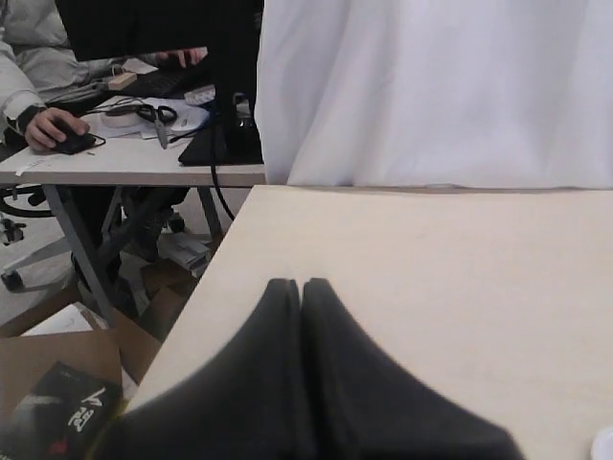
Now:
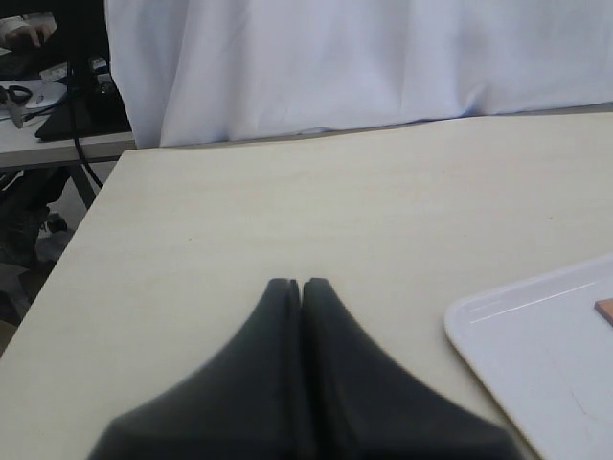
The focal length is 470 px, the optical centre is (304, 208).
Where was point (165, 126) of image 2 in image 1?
[295, 167]
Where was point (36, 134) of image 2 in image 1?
[179, 159]
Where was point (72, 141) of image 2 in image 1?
[209, 168]
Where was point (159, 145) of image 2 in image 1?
[287, 182]
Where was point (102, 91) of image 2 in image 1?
[241, 124]
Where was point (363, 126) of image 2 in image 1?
[498, 187]
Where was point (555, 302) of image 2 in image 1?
out of view
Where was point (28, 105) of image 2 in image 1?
[173, 128]
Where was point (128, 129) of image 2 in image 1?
[260, 162]
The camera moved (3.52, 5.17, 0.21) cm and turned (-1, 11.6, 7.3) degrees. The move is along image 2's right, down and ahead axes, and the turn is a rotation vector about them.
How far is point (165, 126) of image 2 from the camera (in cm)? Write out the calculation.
In image 1: (295, 167)
Lens distortion: small
Without the rotation = (295, 167) rotated by (1, -11.6, -7.3) degrees = (192, 165)
Shift in y = 165 - 126 = 39 px
Pixels from centre = 165 - 208 = -43 px
Depth = (focal length * move down - pixels from centre * move ahead) / shift = (470 * 5.17 - (-43) * 0.21) / 39 = (2429.9 - (-9.03)) / 39 = 2438.93 / 39 = 62.5 cm
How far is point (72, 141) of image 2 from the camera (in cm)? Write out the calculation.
In image 1: (209, 168)
Lens distortion: small
Without the rotation = (209, 168) rotated by (1, -11.6, -7.3) degrees = (99, 176)
Shift in y = 176 - 141 = 35 px
Pixels from centre = 176 - 208 = -32 px
Depth = (focal length * move down - pixels from centre * move ahead) / shift = (470 * 5.17 - (-32) * 0.21) / 35 = (2429.9 - (-6.72)) / 35 = 2436.62 / 35 = 69.6 cm
